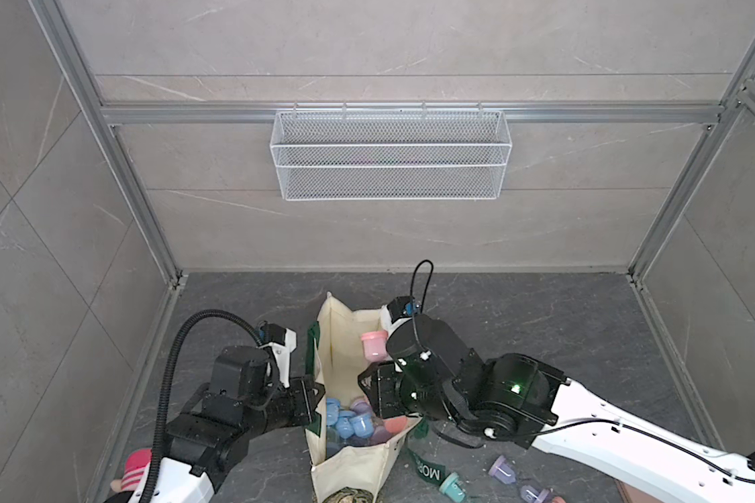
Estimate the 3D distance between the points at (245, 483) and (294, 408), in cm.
31.1
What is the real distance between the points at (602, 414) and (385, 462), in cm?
35.5
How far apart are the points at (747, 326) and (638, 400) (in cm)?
23.8
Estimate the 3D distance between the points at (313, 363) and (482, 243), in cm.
60.5
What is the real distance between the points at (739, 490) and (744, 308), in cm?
66.6
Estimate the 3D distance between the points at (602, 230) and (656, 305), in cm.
25.4
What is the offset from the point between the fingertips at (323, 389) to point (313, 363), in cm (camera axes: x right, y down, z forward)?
-2.3, -3.7, 4.6
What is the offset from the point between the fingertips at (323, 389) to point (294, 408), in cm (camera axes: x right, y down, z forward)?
-2.8, 1.2, -9.9
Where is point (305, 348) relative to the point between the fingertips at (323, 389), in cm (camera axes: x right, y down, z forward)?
-4.1, -6.0, 7.6
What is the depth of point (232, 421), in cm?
57.5
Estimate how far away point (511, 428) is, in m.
0.459
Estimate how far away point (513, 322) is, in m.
1.135
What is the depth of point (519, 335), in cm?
111.6
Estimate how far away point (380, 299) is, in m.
1.189
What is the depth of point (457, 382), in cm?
48.7
